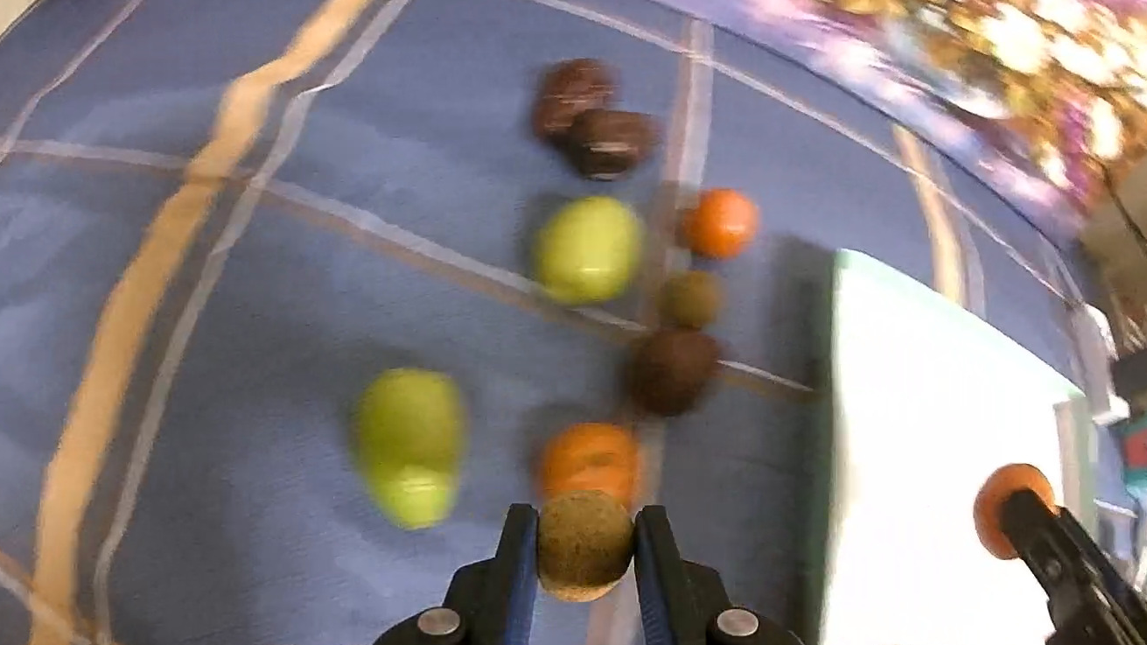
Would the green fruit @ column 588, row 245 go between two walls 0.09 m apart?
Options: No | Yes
Yes
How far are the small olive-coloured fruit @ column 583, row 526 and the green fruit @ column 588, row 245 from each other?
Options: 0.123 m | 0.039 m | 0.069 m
0.123 m
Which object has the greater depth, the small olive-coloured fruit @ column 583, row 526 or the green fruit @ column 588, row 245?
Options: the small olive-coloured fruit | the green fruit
the green fruit
